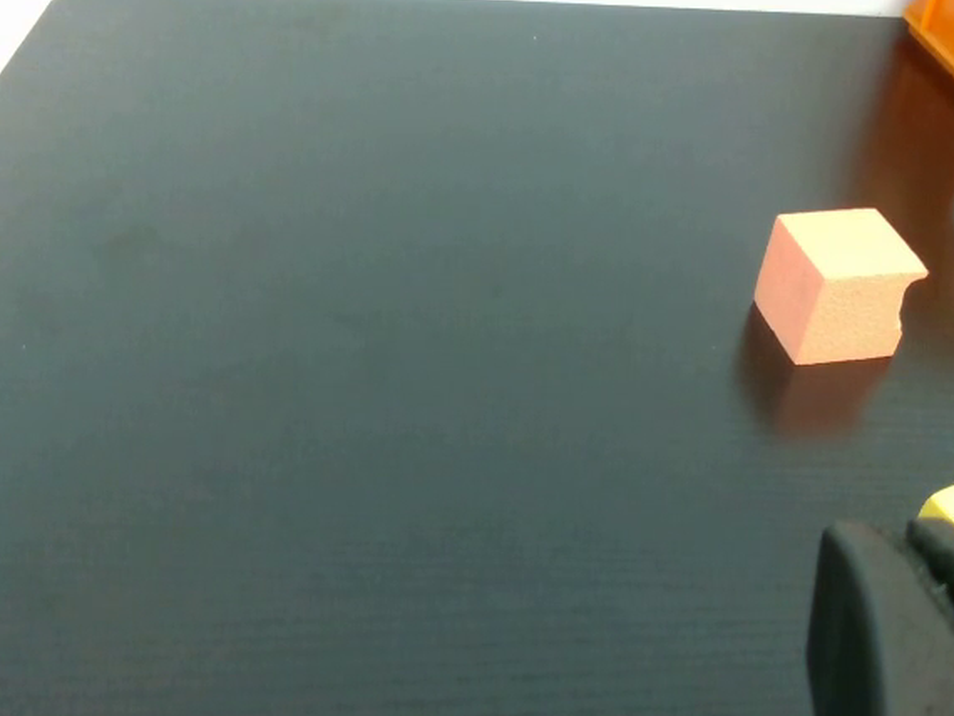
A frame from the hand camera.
Input: Would you mind estimating how wide the orange cube at pixel <839, 268> is in inches? Round it.
Output: 2 inches.
Input: Find the depth of the orange cube at pixel <839, 268>. (Unit: inches) Round it.
Output: 13 inches.
